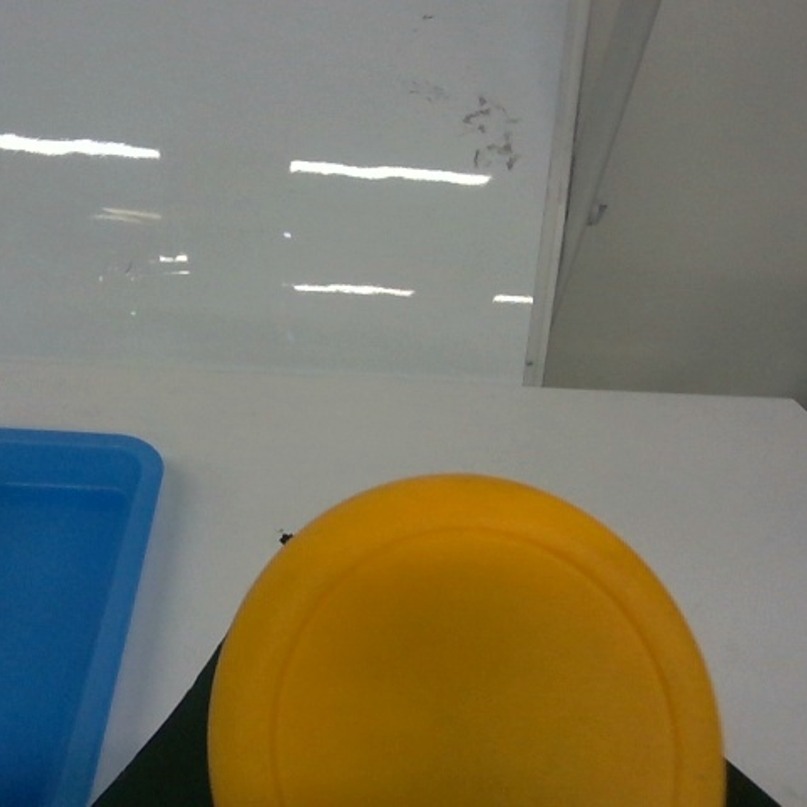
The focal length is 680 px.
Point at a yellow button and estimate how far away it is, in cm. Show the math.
Pixel: (453, 643)
Edge pixels: (226, 641), (693, 641)
Size in pixels = 693 − 226 = 467 px
Physical size ≈ 5.0 cm
Distance = focal length × physical size ÷ size in pixels = 680 × 5.0 ÷ 467 = 7.3 cm
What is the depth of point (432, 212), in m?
0.581
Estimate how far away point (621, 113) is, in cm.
54.2
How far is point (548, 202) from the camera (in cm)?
59.1
